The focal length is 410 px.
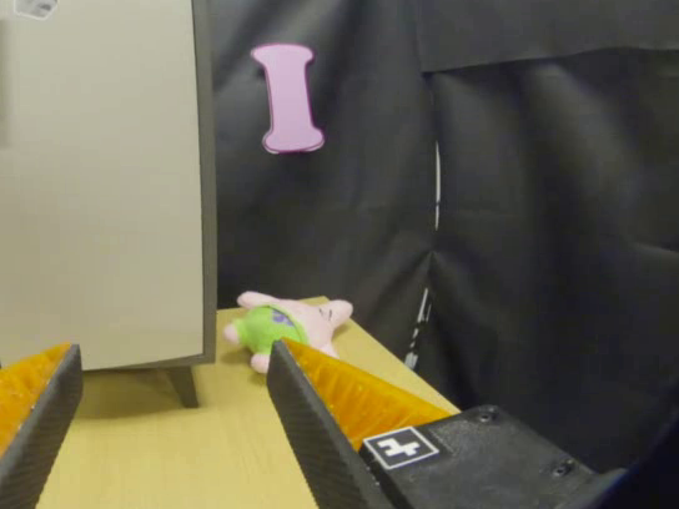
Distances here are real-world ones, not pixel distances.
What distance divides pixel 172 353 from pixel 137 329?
6.0 centimetres

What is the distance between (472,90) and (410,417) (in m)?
1.05

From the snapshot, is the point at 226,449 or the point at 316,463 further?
the point at 226,449

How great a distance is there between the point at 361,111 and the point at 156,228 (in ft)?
2.59

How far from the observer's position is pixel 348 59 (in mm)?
968

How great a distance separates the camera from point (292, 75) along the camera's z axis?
897mm

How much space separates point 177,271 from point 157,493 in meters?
0.29

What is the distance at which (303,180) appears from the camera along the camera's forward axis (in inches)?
39.39

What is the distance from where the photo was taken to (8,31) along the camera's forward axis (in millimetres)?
215

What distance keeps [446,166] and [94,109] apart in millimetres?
996

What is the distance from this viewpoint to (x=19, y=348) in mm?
324

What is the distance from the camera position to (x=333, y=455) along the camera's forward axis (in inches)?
3.73

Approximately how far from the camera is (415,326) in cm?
134.5

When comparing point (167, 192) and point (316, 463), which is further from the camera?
point (167, 192)

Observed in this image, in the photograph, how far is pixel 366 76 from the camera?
99.7 centimetres

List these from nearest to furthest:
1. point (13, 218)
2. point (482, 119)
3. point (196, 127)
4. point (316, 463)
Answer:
point (316, 463)
point (13, 218)
point (196, 127)
point (482, 119)

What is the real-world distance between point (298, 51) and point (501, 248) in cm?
78.4

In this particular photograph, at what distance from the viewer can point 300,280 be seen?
1086 millimetres

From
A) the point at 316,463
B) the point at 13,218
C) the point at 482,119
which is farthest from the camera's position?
the point at 482,119

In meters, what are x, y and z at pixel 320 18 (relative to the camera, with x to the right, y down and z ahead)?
(0.011, -0.681, 0.888)

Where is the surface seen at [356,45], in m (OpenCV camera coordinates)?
(0.098, -0.621, 0.968)

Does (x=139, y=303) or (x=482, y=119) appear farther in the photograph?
(x=482, y=119)

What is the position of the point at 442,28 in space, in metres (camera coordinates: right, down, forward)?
(0.360, -0.652, 0.930)
